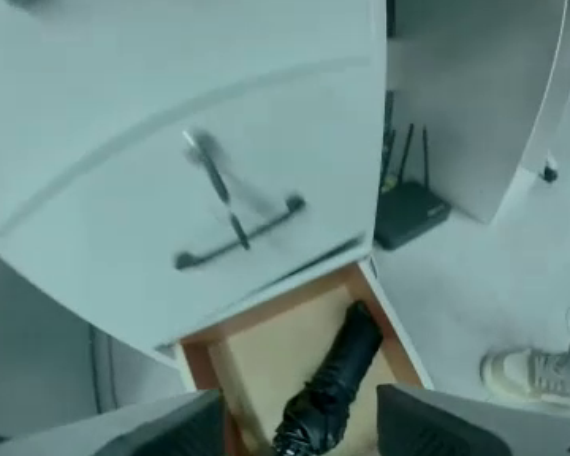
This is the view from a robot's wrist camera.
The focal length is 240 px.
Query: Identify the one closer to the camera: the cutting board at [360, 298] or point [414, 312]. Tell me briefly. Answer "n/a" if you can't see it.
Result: n/a
Query: camera to the open bottom drawer at [262, 374] distance pls
Tell me briefly. Answer "n/a" if you can't see it.
Result: 35.4 cm, roughly.
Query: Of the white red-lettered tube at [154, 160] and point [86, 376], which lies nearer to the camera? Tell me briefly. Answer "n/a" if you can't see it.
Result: n/a
Query: Give the depth of point [167, 217] relative to the camera. Tell me briefly.
Result: That's 17.6 cm.
